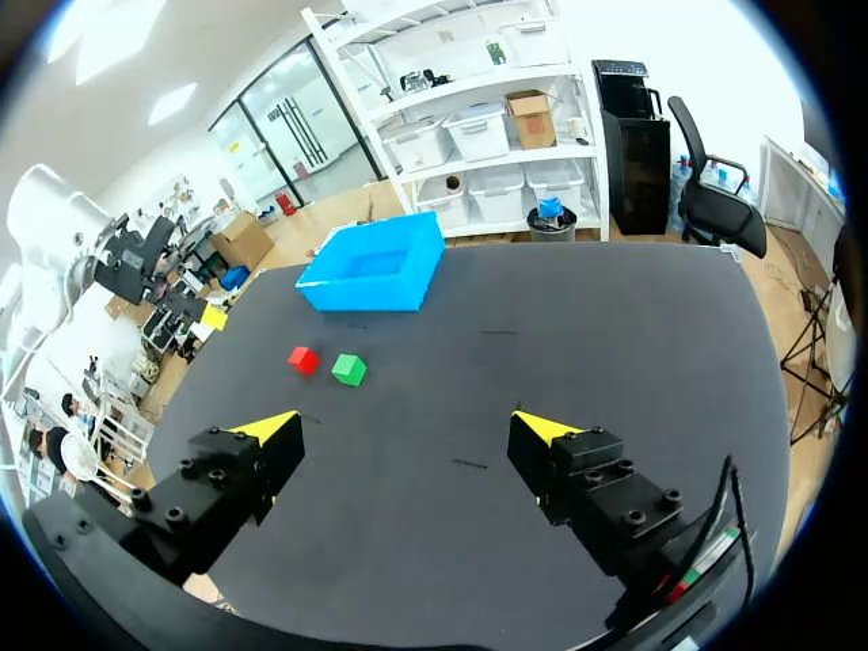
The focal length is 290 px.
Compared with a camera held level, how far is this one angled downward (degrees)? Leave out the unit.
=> 45
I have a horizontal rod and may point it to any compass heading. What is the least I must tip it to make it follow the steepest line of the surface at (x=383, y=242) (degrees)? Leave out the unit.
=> 84
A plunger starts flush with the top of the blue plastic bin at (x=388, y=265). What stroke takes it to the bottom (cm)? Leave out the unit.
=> 7
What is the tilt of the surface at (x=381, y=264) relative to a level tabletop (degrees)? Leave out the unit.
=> 2
